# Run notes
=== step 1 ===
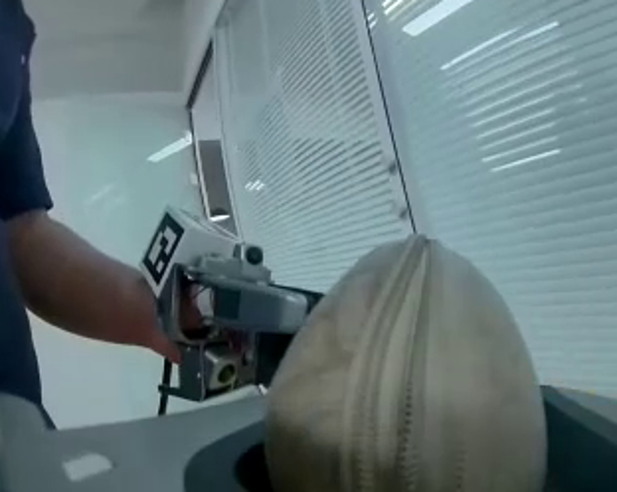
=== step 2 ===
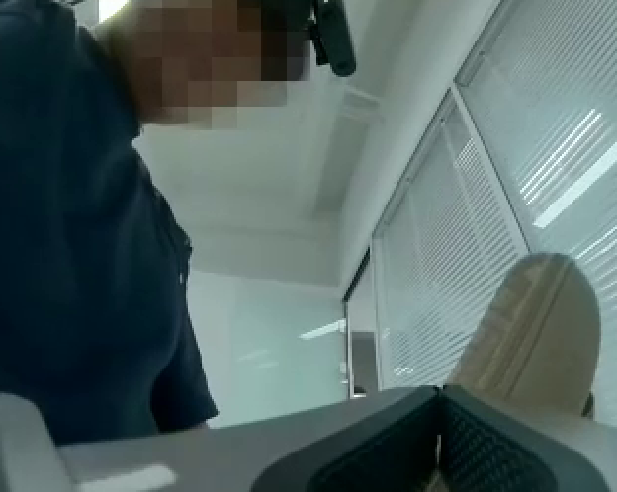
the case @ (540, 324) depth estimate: 112 mm
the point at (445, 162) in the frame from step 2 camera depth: 1103 mm
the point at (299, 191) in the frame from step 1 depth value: 1042 mm
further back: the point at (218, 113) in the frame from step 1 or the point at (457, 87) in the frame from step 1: The point at (218, 113) in the frame from step 1
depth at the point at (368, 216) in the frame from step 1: 746 mm
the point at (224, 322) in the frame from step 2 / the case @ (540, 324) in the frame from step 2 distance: 2730 mm
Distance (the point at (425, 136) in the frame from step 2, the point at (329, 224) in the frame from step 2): 2161 mm
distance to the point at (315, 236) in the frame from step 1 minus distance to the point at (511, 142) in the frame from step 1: 605 mm
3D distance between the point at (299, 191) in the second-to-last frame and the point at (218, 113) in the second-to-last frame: 967 mm
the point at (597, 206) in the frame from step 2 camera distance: 381 mm
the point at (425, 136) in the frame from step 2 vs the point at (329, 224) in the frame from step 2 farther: The point at (329, 224) in the frame from step 2
